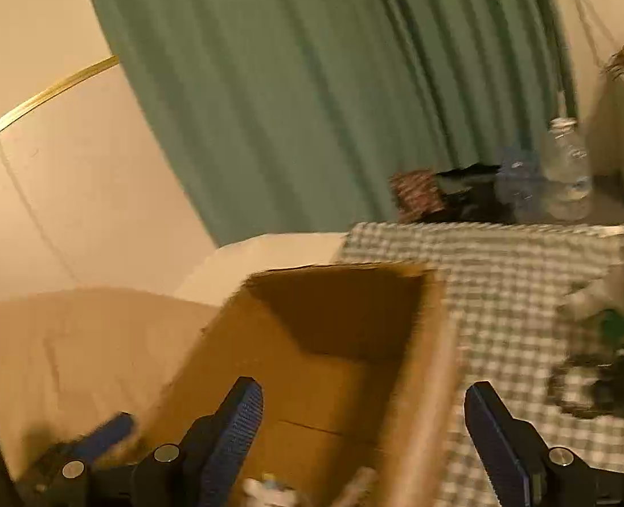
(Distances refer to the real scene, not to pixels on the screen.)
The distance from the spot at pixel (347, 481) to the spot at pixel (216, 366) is 17.6 cm.
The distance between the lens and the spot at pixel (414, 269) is 27.2 cm.
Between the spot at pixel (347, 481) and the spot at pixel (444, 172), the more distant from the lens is the spot at pixel (444, 172).
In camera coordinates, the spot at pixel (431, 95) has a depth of 180.6 cm.
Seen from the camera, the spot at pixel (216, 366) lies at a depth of 34.5 cm.
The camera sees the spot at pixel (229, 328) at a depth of 36.4 cm.
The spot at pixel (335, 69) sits 122.2 cm from the camera.
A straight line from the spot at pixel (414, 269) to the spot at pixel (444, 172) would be 197.2 cm long.
